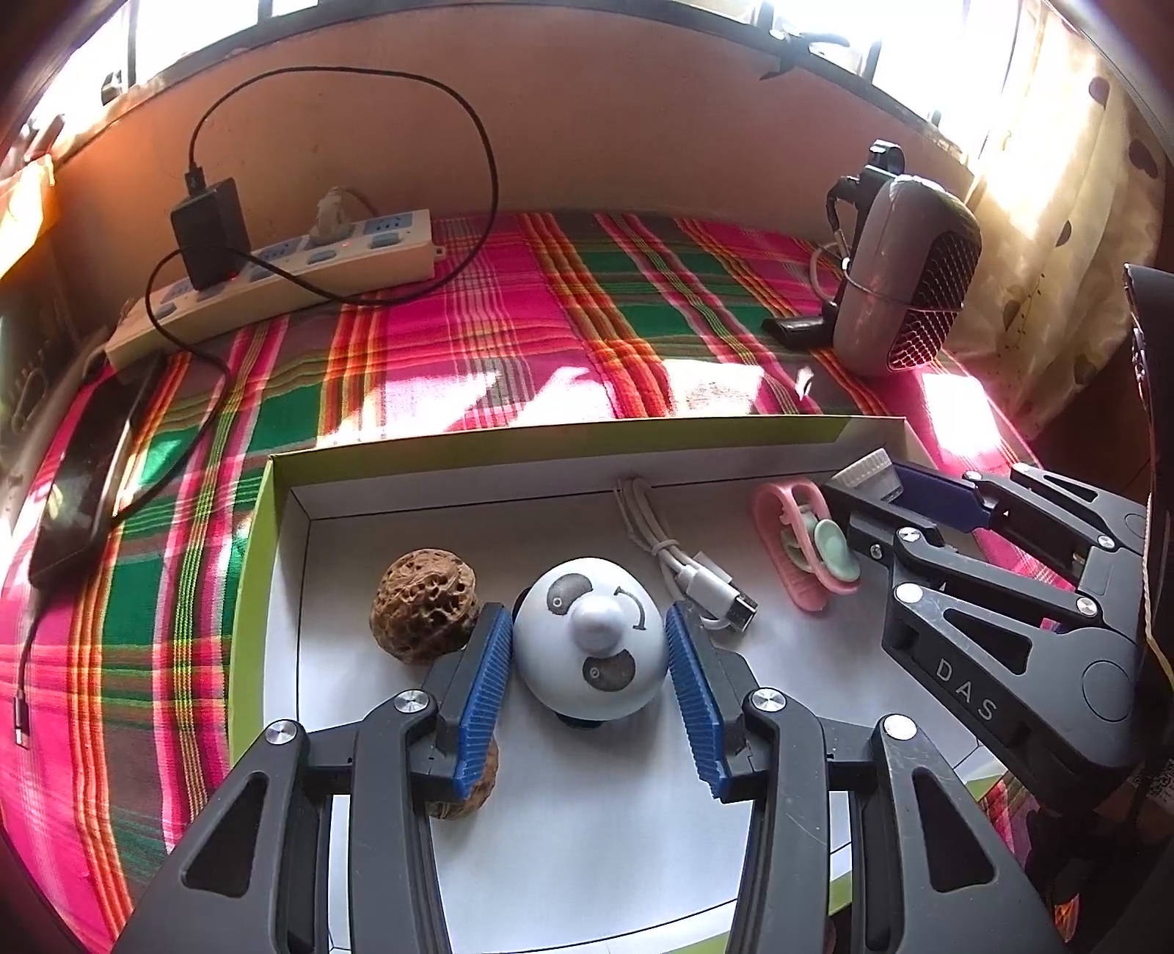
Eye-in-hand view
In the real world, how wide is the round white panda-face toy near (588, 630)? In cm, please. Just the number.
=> 4.0
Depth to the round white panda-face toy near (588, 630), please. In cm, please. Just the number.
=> 10.6
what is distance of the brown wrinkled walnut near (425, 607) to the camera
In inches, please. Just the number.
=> 4.0
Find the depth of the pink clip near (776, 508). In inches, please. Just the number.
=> 6.0
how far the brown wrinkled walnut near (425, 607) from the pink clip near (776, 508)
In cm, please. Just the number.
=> 12.1
